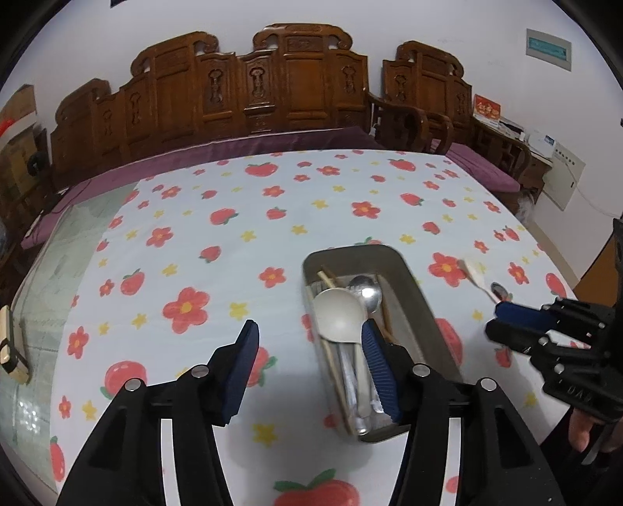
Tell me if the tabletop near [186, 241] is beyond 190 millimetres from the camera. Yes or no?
Yes
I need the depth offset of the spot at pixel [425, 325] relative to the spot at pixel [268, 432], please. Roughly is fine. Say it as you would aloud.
Forty-seven millimetres
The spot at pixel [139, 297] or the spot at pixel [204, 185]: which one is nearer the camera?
The spot at pixel [139, 297]
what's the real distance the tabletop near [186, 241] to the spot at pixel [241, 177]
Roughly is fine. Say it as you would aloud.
Two hundred twenty-seven millimetres
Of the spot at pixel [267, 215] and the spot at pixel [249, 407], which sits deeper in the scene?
The spot at pixel [267, 215]
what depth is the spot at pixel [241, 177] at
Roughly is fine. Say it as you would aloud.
Five hundred fourteen millimetres
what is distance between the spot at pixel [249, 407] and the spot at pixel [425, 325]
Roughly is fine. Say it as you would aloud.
Two hundred four millimetres
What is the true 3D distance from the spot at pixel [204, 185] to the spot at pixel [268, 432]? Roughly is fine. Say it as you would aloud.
Five hundred seven millimetres
